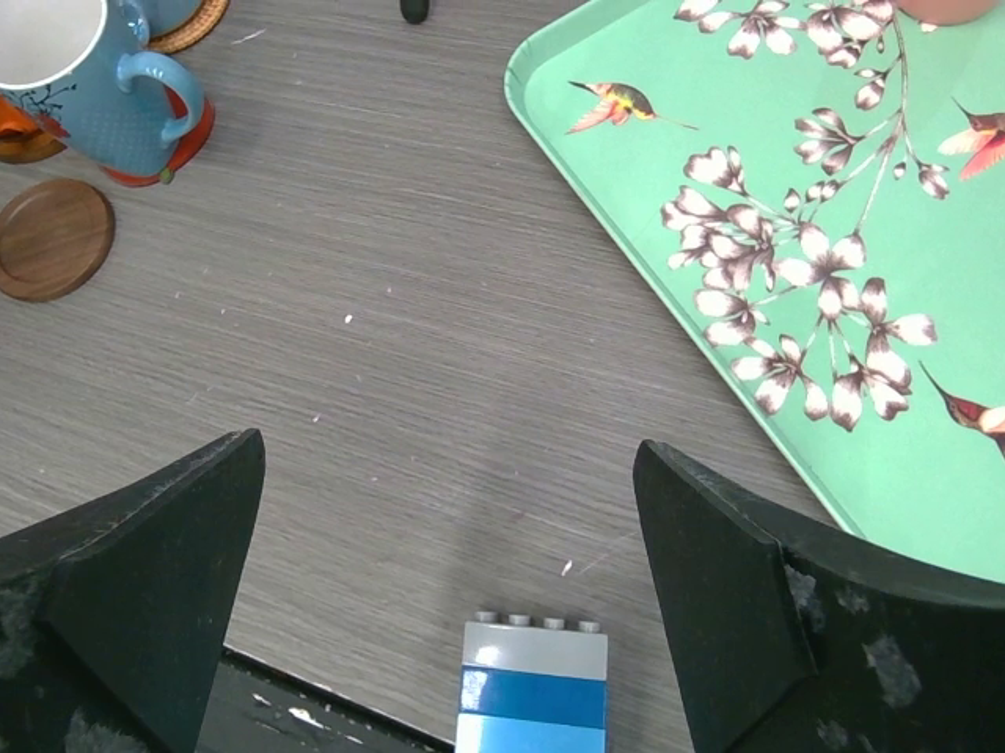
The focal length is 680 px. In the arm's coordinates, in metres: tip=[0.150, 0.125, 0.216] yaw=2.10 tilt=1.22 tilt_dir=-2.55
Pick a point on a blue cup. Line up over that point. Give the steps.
Blue cup: pixel (57, 54)
Spot straight below the gripper: (516, 544)
Gap right in the picture ≈ -0.248 m
Gap up in the picture ≈ 0.264 m
Picture right, in the arm's axes = (cos(yaw), sin(yaw)) = (cos(2.10), sin(2.10)) = (-0.505, 0.863)
Picture up, in the arm's axes = (-sin(yaw), cos(yaw)) = (-0.863, -0.505)
Move = gap right × picture right + gap up × picture up = -0.248 × (-0.505, 0.863) + 0.264 × (-0.863, -0.505) = (-0.103, -0.347) m
Target = tip + move = (0.150, 0.125) + (-0.103, -0.347) = (0.047, -0.222) m
Distance to move = √((-0.103)² + (-0.347)²) = 0.362 m
Lined up before the move (within 0.02 m)? 0.362 ≥ 0.02, so no
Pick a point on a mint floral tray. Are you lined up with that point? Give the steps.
Mint floral tray: pixel (837, 163)
Spot straight below the gripper: (516, 544)
Gap right in the picture ≈ 0.186 m
Gap up in the picture ≈ 0.207 m
Picture right, in the arm's axes = (cos(yaw), sin(yaw)) = (cos(2.10), sin(2.10)) = (-0.505, 0.863)
Picture up, in the arm's axes = (-sin(yaw), cos(yaw)) = (-0.863, -0.505)
Move = gap right × picture right + gap up × picture up = 0.186 × (-0.505, 0.863) + 0.207 × (-0.863, -0.505) = (-0.273, 0.056) m
Target = tip + move = (0.150, 0.125) + (-0.273, 0.056) = (-0.123, 0.181) m
Distance to move = √((-0.273)² + 0.056²) = 0.279 m
Lined up (within 0.02 m)? 0.279 ≥ 0.02, so no
